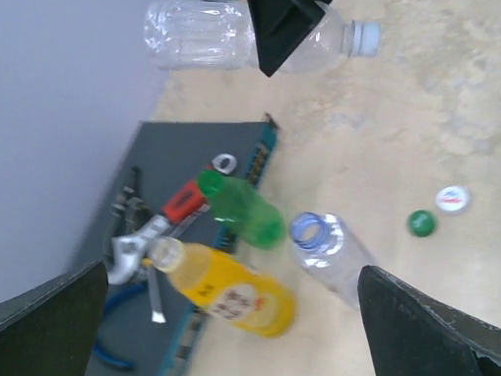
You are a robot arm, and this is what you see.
How far must you still advance to be level with the neck cap at <364, 35>? Report lengths in centimeters.
28.4cm.
In this wrist-cam shot, is the neck cap at <364, 35> on the left or the right side of the fingers?
Right.
